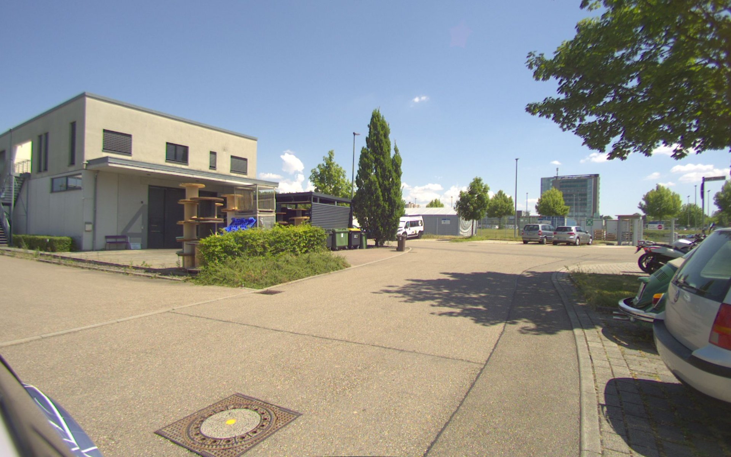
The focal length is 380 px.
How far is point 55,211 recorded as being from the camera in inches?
982

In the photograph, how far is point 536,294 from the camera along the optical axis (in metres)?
8.38

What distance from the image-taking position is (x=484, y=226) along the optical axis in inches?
1557

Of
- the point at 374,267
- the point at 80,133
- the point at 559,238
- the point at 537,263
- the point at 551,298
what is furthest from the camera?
the point at 559,238

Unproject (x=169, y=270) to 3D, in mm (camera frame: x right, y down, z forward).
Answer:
(-6784, 1482, 13536)

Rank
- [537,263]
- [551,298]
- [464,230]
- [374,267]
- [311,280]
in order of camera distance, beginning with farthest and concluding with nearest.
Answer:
[464,230] → [537,263] → [374,267] → [311,280] → [551,298]

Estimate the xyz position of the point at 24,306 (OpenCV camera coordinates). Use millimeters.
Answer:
(-6454, 1478, 7307)

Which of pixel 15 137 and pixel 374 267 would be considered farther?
pixel 15 137

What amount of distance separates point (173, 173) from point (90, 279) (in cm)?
1312

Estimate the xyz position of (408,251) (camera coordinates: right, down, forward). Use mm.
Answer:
(3066, 1468, 24018)

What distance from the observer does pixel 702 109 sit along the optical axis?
23.2 ft

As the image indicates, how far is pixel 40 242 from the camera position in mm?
22766

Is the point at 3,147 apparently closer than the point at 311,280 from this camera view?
No

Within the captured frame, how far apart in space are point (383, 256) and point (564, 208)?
73626mm

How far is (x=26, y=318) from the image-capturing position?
6.27 meters

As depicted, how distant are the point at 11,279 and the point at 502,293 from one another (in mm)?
14283

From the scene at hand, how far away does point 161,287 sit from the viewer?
9.98m

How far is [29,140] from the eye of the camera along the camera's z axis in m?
28.6

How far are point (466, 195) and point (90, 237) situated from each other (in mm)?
30044

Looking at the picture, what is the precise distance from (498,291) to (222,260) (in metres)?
7.35

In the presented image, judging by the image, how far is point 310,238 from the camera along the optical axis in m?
13.8

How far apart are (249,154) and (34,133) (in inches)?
602

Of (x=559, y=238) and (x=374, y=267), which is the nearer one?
(x=374, y=267)
